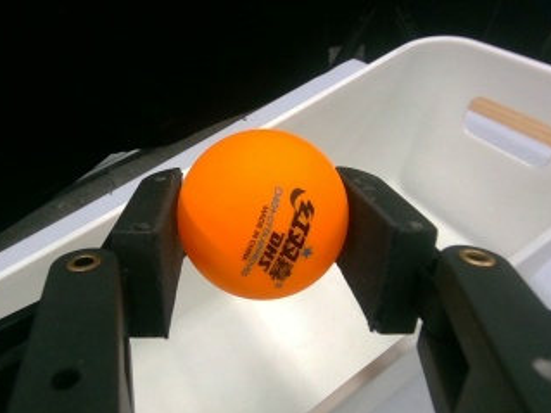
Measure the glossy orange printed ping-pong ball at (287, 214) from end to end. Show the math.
Physical span ≈ 4.1 cm
Endpoints: (178, 214), (348, 214)
Apparent span = 348 − 178 = 170 px
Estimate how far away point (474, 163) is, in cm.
19.0
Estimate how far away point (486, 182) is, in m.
0.189
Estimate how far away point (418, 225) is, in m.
0.075
